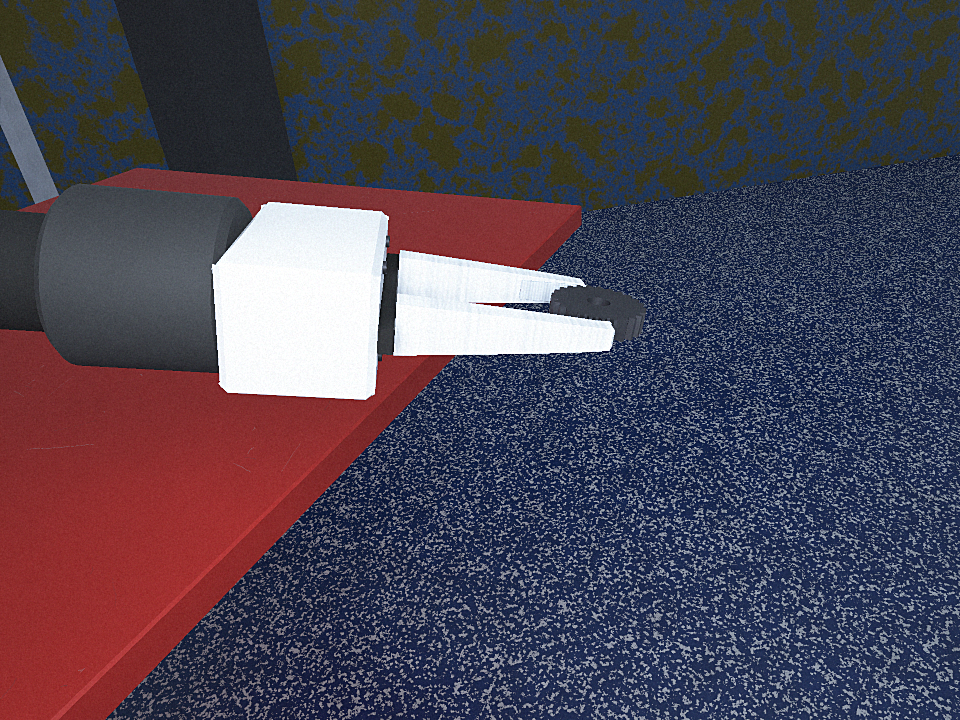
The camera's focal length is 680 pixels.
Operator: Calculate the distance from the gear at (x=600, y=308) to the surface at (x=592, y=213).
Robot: 2.794 meters
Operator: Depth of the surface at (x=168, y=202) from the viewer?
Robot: 0.246 meters
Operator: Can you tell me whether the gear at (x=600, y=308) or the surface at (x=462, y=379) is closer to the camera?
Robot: the gear at (x=600, y=308)
